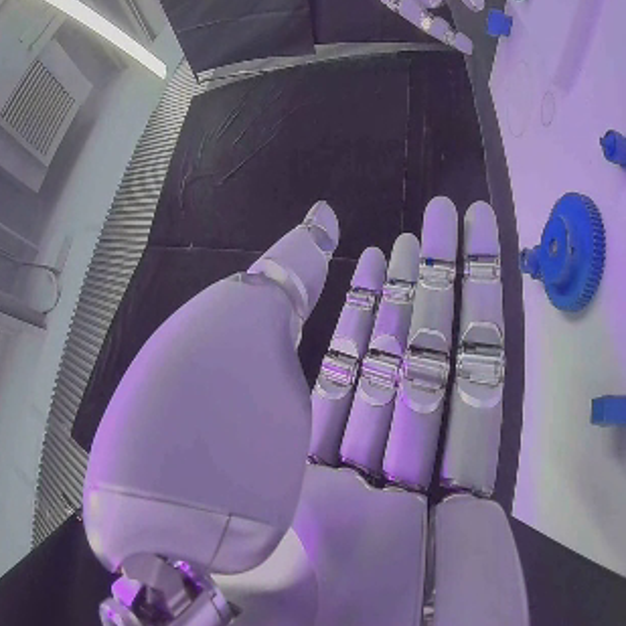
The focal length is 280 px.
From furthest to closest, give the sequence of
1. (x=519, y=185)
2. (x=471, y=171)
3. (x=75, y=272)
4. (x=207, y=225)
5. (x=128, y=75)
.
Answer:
1. (x=128, y=75)
2. (x=75, y=272)
3. (x=207, y=225)
4. (x=471, y=171)
5. (x=519, y=185)

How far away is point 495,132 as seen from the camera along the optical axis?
28.0 centimetres

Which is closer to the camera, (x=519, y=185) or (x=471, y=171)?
(x=519, y=185)

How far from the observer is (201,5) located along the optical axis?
83.5 cm

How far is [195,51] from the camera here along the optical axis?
1.03 metres

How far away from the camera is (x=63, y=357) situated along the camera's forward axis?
1060 millimetres

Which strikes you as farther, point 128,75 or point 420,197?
point 128,75

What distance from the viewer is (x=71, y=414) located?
961 millimetres

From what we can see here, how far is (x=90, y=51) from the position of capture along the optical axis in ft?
4.29

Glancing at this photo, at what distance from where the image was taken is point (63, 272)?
1.21 m

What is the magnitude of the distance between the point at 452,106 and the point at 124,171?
1.65 m

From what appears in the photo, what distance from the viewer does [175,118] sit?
1227 mm

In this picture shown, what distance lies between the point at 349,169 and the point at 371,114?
0.699ft

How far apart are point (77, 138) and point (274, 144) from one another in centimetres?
187.8

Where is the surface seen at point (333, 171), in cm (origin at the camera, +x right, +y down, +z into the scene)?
(7.1, -36.9, 84.3)

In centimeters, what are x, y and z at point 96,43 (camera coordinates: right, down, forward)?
(-168.9, -175.8, 132.3)

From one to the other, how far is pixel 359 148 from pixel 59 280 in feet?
5.75

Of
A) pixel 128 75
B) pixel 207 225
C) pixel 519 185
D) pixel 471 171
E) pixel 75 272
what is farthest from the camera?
pixel 128 75

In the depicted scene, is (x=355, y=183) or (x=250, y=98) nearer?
(x=355, y=183)

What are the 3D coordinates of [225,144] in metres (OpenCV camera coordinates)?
(-0.350, -0.559, 1.004)

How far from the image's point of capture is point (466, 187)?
2.344ft

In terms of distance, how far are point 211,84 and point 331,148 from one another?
809 millimetres

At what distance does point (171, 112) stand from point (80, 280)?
3.049 feet
